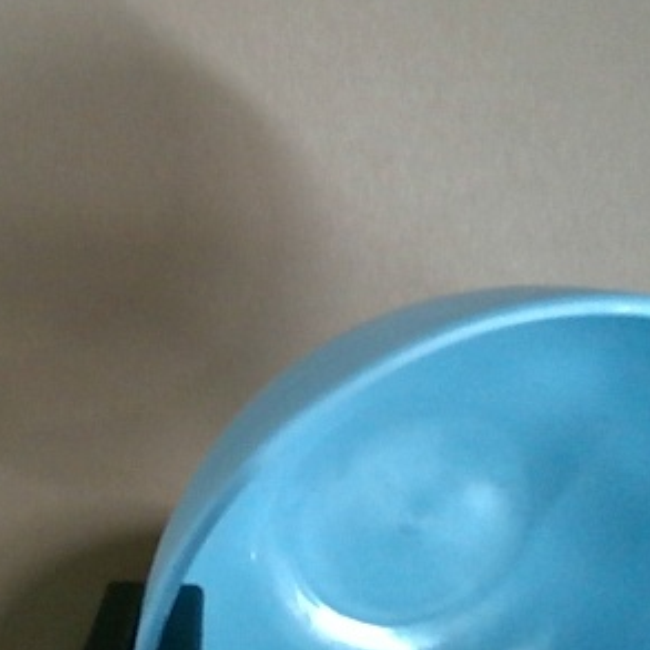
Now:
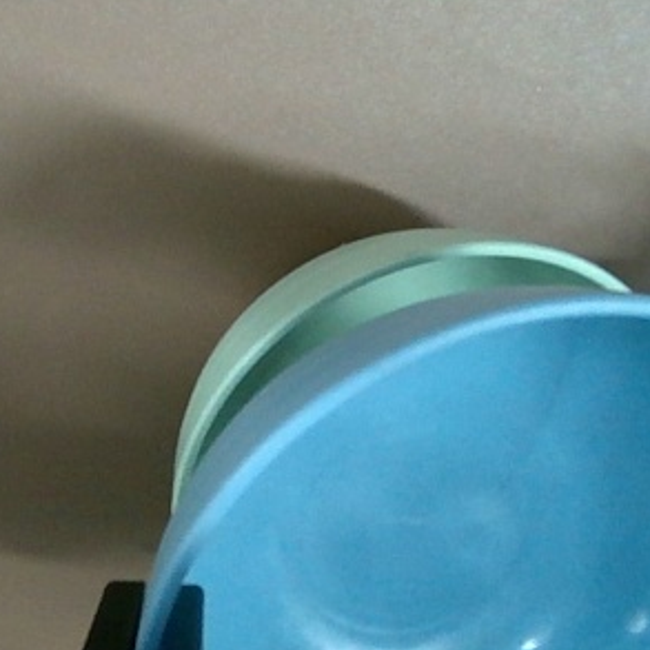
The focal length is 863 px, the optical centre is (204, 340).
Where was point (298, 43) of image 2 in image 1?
hidden
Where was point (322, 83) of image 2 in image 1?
hidden
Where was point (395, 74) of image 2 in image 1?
hidden
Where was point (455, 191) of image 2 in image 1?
hidden
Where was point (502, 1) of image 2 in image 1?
hidden
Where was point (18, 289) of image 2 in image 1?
out of view
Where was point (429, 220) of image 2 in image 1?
hidden
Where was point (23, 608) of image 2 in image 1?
out of view
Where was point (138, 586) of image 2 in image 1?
on the gripper
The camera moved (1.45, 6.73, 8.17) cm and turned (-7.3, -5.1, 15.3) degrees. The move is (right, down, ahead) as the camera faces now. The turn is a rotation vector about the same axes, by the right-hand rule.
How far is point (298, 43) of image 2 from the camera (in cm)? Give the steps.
In image 1: hidden, so can't triangulate
Estimated depth ≈ 21.4 cm
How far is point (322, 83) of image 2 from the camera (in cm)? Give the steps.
In image 1: hidden, so can't triangulate
Estimated depth ≈ 22.0 cm
